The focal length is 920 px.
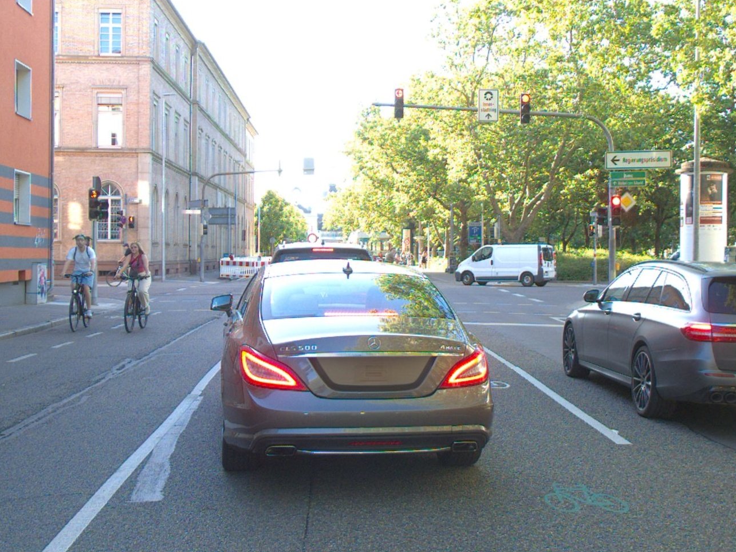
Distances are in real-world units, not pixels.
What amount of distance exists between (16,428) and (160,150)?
39.7 meters

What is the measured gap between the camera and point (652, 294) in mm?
9609

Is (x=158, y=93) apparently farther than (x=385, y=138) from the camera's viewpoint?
No

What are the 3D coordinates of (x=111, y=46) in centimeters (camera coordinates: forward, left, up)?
(4383, 1227, 1049)

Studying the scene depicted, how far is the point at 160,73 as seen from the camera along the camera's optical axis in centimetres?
4592

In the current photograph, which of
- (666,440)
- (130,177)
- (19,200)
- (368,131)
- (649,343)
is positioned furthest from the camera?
(368,131)

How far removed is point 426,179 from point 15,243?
151 feet

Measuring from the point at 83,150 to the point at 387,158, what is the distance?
103 feet

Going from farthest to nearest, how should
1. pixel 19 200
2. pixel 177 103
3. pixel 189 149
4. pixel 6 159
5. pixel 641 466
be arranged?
pixel 189 149, pixel 177 103, pixel 19 200, pixel 6 159, pixel 641 466

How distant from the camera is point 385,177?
7343 centimetres

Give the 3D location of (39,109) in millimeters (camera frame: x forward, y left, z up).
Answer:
(25766, 9243, 4458)

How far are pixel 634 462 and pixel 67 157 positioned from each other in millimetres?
40842

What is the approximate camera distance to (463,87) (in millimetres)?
50492

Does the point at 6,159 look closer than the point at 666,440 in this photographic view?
No

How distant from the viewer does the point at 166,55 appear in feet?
157

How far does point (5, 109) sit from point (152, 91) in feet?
70.3

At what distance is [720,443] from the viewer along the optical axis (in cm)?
777

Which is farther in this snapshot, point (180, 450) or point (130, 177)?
point (130, 177)

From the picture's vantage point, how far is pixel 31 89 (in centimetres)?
2523

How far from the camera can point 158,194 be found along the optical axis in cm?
4640

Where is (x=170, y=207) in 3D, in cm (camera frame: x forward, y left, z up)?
(4957, 1063, 352)

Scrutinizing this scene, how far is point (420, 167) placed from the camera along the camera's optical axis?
66.8 m

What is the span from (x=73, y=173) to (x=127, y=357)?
3235 cm
